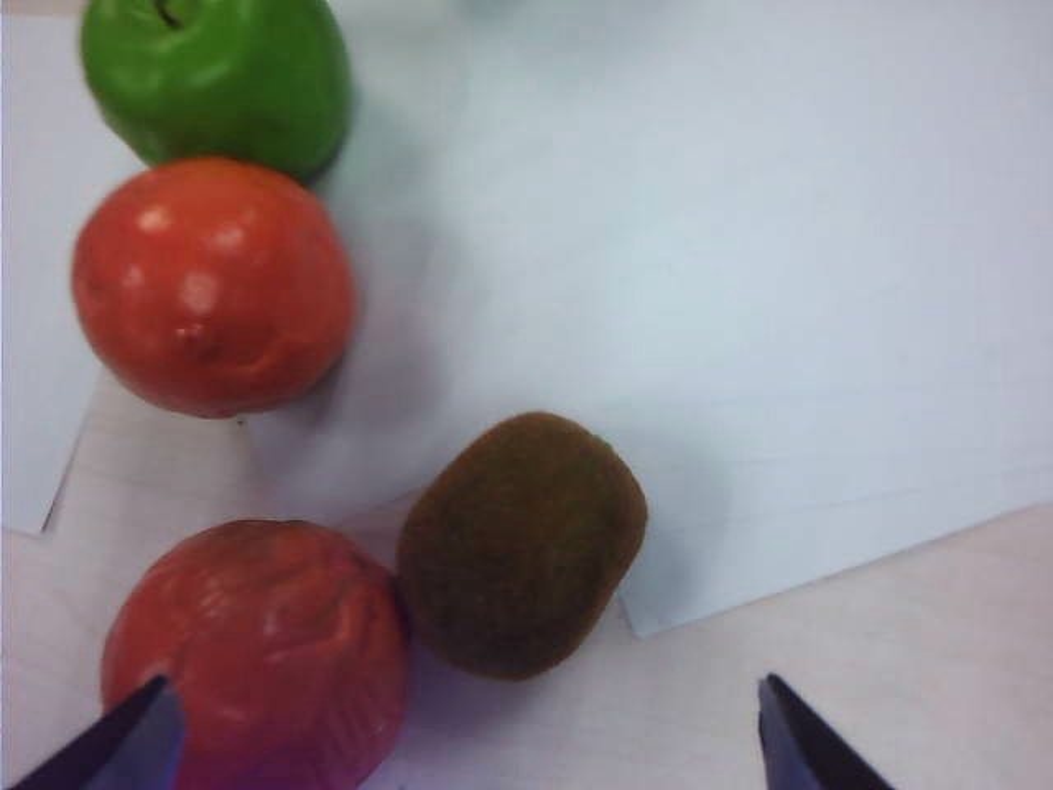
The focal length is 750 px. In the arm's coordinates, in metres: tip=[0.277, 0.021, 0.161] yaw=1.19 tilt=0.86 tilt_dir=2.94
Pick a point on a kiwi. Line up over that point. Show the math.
Kiwi: pixel (522, 543)
Going straight down, the gripper lands at: (605, 645)
Offset right in the image ≈ -0.013 m
Offset up in the image ≈ 0.025 m
Image right, in the arm's axes = (cos(yaw), sin(yaw)) = (cos(1.19), sin(1.19)) = (0.372, 0.928)
Image up, in the arm's axes = (-sin(yaw), cos(yaw)) = (-0.928, 0.372)
Move = offset right × image right + offset up × image up = -0.013 × (0.372, 0.928) + 0.025 × (-0.928, 0.372) = (-0.028, -0.003) m
New position = tip + move = (0.277, 0.021) + (-0.028, -0.003) = (0.249, 0.018) m
Distance to move = √((-0.028)² + (-0.003)²) = 0.028 m
Lined up before the move (within 0.02 m)? 0.028 ≥ 0.02, so no
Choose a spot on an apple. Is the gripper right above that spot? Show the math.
Apple: pixel (222, 74)
Going straight down, the gripper lands at: (605, 645)
Offset right in the image ≈ -0.099 m
Offset up in the image ≈ 0.156 m
Image right, in the arm's axes = (cos(yaw), sin(yaw)) = (cos(1.19), sin(1.19)) = (0.372, 0.928)
Image up, in the arm's axes = (-sin(yaw), cos(yaw)) = (-0.928, 0.372)
Move = offset right × image right + offset up × image up = -0.099 × (0.372, 0.928) + 0.156 × (-0.928, 0.372) = (-0.182, -0.034) m
New position = tip + move = (0.277, 0.021) + (-0.182, -0.034) = (0.095, -0.013) m
Distance to move = √((-0.182)² + (-0.034)²) = 0.185 m
Lined up (within 0.02 m)? 0.185 ≥ 0.02, so no
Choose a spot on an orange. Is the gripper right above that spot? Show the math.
Orange: pixel (255, 649)
Going straight down, the gripper lands at: (605, 645)
Offset right in the image ≈ -0.069 m
Offset up in the image ≈ 0.000 m
Image right, in the arm's axes = (cos(yaw), sin(yaw)) = (cos(1.19), sin(1.19)) = (0.372, 0.928)
Image up, in the arm's axes = (-sin(yaw), cos(yaw)) = (-0.928, 0.372)
Move = offset right × image right + offset up × image up = -0.069 × (0.372, 0.928) + 0.000 × (-0.928, 0.372) = (-0.026, -0.064) m
New position = tip + move = (0.277, 0.021) + (-0.026, -0.064) = (0.251, -0.043) m
Distance to move = √((-0.026)² + (-0.064)²) = 0.069 m
Lined up (within 0.02 m)? 0.069 ≥ 0.02, so no
